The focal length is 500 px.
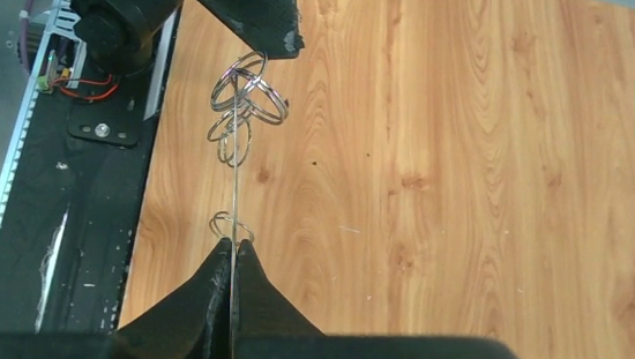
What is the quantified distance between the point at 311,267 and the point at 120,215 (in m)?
0.193

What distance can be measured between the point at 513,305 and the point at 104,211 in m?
0.433

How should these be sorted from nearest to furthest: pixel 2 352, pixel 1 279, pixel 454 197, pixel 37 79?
pixel 2 352 → pixel 1 279 → pixel 37 79 → pixel 454 197

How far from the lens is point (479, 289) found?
54.7 centimetres

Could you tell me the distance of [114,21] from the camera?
1.235 ft

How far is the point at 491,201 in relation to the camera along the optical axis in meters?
0.586

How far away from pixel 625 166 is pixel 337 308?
42.0 cm

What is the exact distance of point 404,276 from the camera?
0.525m

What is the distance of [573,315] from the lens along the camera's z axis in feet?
1.872

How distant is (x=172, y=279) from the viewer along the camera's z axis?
0.452 meters

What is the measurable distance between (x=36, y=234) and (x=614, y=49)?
2.470 ft

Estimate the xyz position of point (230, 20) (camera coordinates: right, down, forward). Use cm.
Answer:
(-3.0, -5.4, 16.7)

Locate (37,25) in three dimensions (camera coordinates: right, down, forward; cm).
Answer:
(-29.3, -16.1, 48.7)

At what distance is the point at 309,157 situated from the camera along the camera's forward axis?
21.05 inches

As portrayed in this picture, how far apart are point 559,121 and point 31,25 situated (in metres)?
0.623

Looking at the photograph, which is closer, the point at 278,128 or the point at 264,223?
the point at 264,223

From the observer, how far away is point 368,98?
1.905ft

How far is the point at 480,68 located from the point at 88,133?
469 mm

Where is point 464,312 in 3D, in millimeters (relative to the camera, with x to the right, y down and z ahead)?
(150, 138, 533)

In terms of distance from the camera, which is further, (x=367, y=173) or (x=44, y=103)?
(x=367, y=173)

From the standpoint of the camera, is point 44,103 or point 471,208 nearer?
point 44,103

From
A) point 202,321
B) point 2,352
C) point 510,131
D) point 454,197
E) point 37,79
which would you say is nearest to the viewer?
point 2,352

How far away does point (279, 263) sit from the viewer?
0.488m
